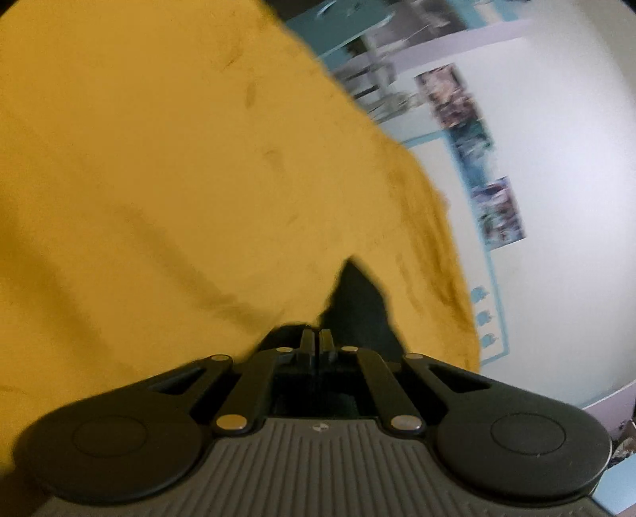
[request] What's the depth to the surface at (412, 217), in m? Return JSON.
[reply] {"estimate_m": 1.292}
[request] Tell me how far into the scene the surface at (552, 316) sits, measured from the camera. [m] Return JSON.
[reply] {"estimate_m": 1.619}
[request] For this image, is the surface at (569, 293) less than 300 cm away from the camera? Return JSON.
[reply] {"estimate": true}
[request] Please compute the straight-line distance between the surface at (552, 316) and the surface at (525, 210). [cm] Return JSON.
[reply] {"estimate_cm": 79.4}
